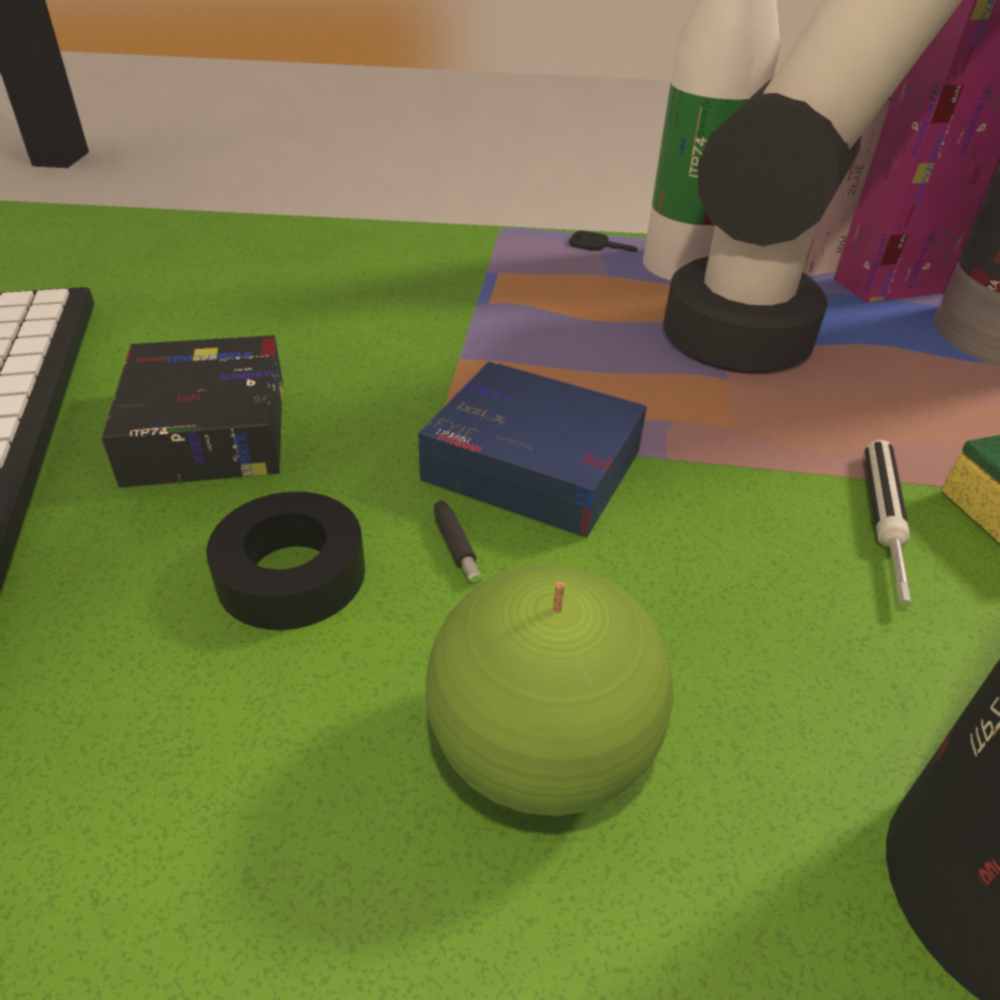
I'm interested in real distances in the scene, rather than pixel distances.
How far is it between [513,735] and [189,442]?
0.22 meters

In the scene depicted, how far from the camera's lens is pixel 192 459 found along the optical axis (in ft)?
1.19

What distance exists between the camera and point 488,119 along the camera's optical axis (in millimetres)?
3810

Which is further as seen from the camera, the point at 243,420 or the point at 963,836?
the point at 243,420

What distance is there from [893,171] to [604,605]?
0.40 metres

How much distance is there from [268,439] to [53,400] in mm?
125

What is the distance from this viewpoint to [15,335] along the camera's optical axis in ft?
1.44

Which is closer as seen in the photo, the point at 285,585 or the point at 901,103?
the point at 285,585

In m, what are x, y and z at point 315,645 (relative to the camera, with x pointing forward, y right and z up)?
(0.303, -0.069, -0.054)

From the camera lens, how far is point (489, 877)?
239mm

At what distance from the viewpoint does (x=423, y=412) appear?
420 millimetres

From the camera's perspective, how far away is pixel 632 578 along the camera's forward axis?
33.4 cm

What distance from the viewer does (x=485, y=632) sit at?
0.742 feet

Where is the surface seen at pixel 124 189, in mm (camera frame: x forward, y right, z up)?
(2998, -1393, 1152)

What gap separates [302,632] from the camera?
1.008ft

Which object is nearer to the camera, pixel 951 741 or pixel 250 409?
pixel 951 741

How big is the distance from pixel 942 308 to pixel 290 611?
1.431 feet
